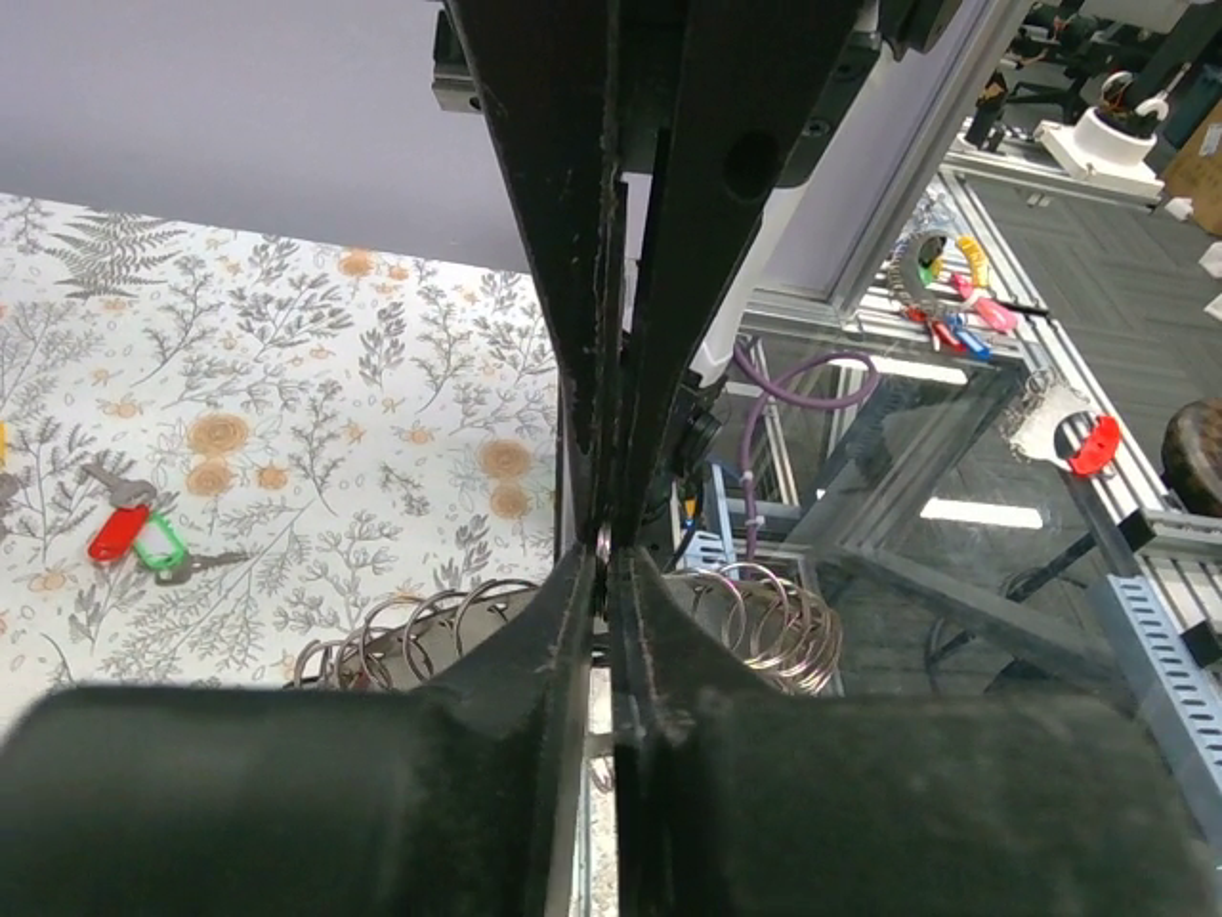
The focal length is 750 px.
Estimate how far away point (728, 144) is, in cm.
9.5
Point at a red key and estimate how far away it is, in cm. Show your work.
Location: (111, 543)
Edge pixels: (100, 560), (138, 507)
Size in the image = √((138 − 100)² + (560 − 507)²) = 65 px
Physical size ≈ 3.9 cm
Distance from the camera = focal length × physical size / size in the image = 750 × 3.9 / 65 = 45.0 cm
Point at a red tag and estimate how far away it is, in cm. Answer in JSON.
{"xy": [1096, 453], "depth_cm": 71.2}
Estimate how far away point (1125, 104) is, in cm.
112.5
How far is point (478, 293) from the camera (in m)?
0.69
